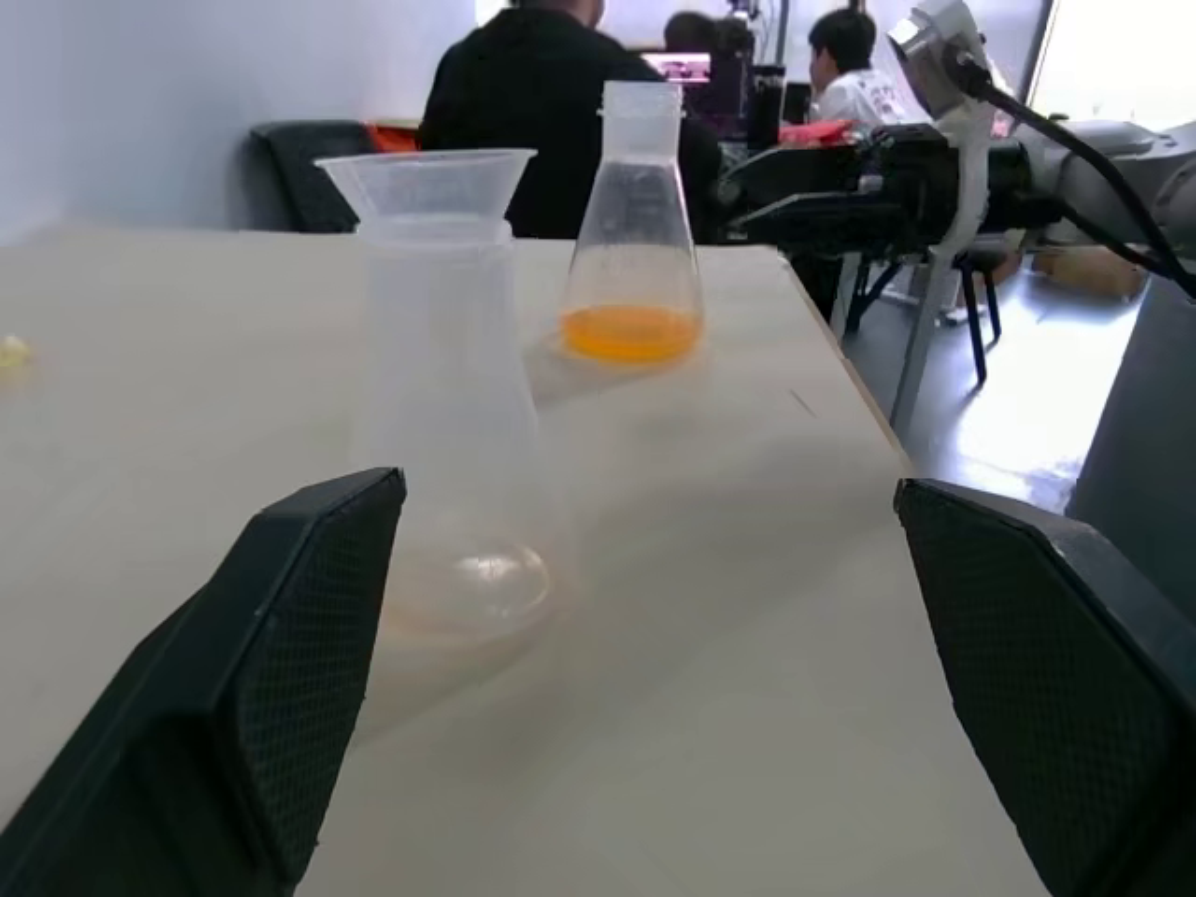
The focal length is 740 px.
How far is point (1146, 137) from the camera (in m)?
0.340
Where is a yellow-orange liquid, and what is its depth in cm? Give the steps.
Location: (632, 333)
Opposite edges: (561, 335), (697, 335)
Apparent size = 697 − 561 = 136 px
True size ≈ 8.9 cm
Distance from the camera = focal length × true size / apparent size = 740 × 8.9 / 136 = 48.4 cm
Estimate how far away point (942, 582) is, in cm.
9.0
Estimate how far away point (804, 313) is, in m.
0.586
